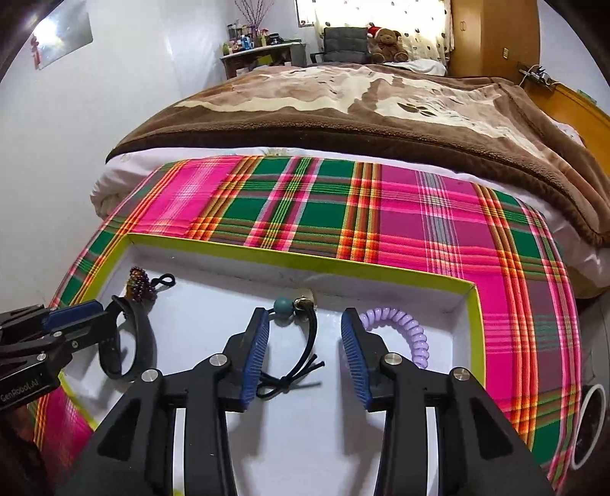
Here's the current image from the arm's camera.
Report the point-to-point distance between pixel column 274, row 85 and pixel column 290, row 360. In cm, please.
Around 98.8 centimeters
Report the point-to-point distance between pixel column 223, row 108 and pixel column 122, row 211. In cm, please.
Around 51.6 centimeters
Report the point-to-point distance between pixel column 475, row 110 and pixel column 136, row 344. In cm, please.
Around 119.4 centimeters
Pixel column 159, row 85 or pixel column 122, row 211, which one's closer?
Pixel column 122, row 211
Which is the closer of the two, pixel column 475, row 110 or pixel column 290, row 360?
Pixel column 290, row 360
